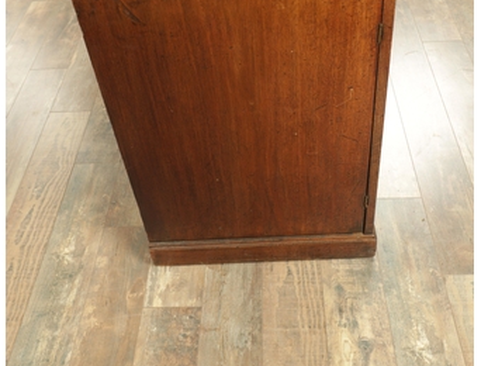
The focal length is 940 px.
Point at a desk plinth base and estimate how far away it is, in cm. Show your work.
Pixel: (263, 249)
Edge pixels: (151, 255), (376, 244)
Size in pixels = √((376 − 151)² + (255 − 244)²) = 225 px
Actual size ≈ 56.8 cm
Distance = focal length × actual size / size in pixels = 940 × 56.8 / 225 = 237.3 cm
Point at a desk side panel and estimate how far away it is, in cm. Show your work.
Pixel: (241, 102)
Edge pixels: (89, 48), (370, 147)
Size in pixels = √((370 − 89)² + (147 − 48)²) = 298 px
Actual size ≈ 65.3 cm
Distance = focal length × actual size / size in pixels = 940 × 65.3 / 298 = 206.0 cm
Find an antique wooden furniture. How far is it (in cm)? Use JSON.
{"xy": [245, 23], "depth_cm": 194.8}
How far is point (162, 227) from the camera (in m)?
2.351
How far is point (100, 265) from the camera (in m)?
2.435
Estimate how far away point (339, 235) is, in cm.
235.7
